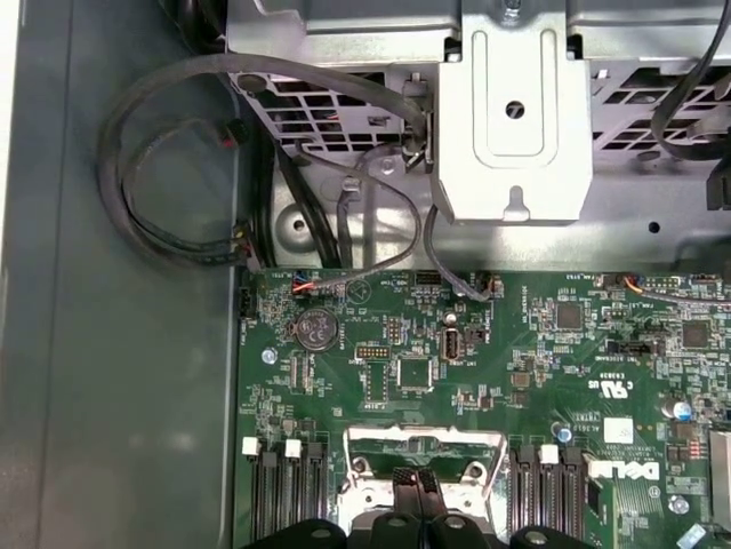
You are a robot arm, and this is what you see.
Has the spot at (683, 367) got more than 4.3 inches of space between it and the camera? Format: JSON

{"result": true}

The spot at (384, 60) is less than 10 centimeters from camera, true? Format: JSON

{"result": false}

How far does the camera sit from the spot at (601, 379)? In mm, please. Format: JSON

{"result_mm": 215}

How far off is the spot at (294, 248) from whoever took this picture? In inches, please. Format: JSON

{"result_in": 9.5}

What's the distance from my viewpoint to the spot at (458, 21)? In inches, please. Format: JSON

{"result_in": 5.6}

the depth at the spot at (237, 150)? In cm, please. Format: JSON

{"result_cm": 22.6}

